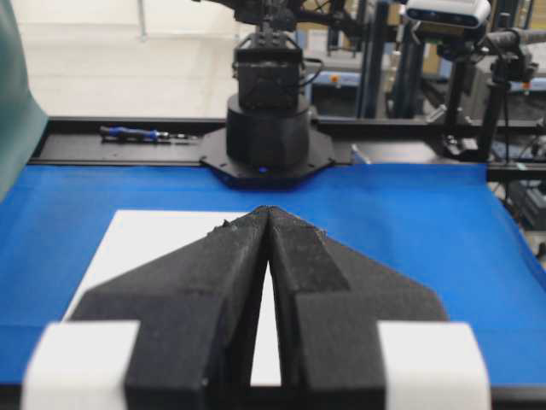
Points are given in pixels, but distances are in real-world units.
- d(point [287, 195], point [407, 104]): 1168 mm
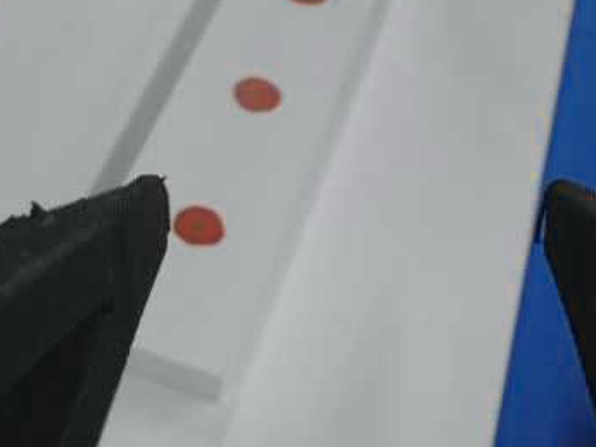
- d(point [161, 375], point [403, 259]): 96 mm
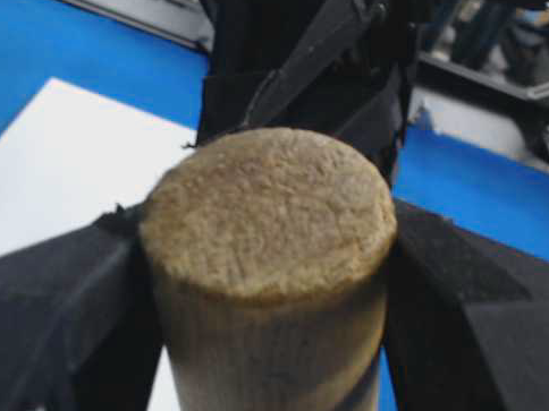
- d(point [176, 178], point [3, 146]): 399 mm
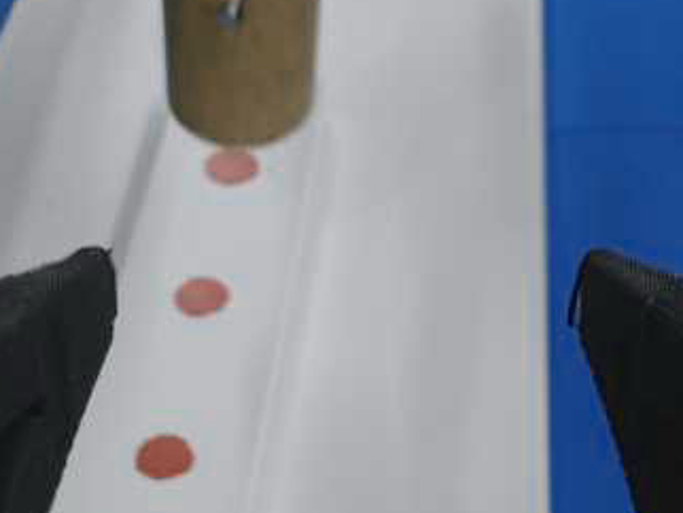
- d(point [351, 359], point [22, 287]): 292 mm
